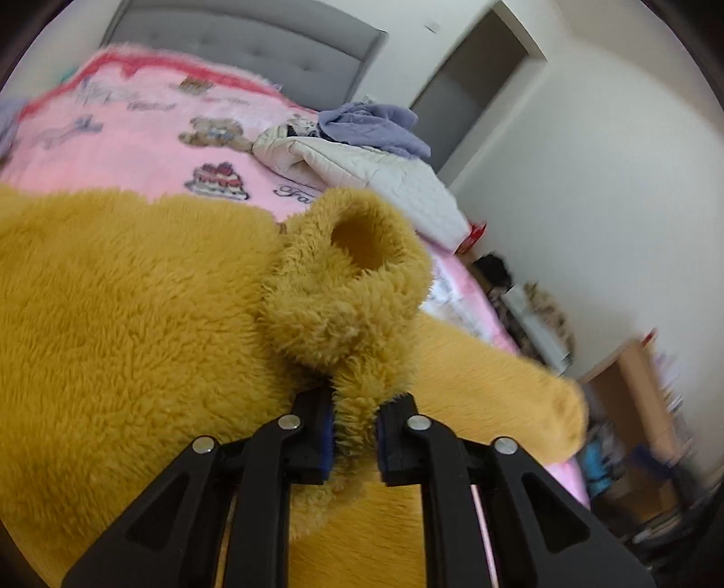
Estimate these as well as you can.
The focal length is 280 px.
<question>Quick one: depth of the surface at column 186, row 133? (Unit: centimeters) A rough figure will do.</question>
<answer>approx. 40 centimeters</answer>
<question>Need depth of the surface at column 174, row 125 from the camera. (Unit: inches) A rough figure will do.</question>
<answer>approx. 16 inches</answer>
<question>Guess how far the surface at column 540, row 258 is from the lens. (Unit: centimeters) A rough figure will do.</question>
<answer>approx. 176 centimeters</answer>
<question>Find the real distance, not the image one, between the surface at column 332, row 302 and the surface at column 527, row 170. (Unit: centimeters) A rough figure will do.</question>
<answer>approx. 253 centimeters</answer>
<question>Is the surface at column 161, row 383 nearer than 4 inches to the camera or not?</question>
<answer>yes</answer>
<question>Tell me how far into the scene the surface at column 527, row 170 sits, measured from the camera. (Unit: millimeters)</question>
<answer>approx. 1834 millimeters</answer>
